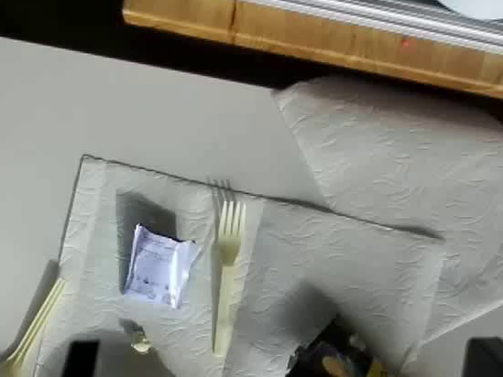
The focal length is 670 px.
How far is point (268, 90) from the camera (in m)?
0.64
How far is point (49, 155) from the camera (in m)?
0.66
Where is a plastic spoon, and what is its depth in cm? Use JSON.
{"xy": [13, 365], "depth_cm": 66.9}
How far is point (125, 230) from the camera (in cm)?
65.8
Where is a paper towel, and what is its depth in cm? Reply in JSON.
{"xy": [300, 263], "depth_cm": 65.1}
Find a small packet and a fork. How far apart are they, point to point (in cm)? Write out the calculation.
Small packet: pixel (158, 269), depth ~ 64.5 cm
Fork: pixel (224, 283), depth ~ 65.3 cm
Difference across the image ~ 6.6 cm
Depth difference = 65.3 - 64.5 = 0.8 cm
Total distance = sqrt(difference across the image**2 + depth difference**2) = sqrt(6.6**2 + 0.8**2) = 6.6 cm
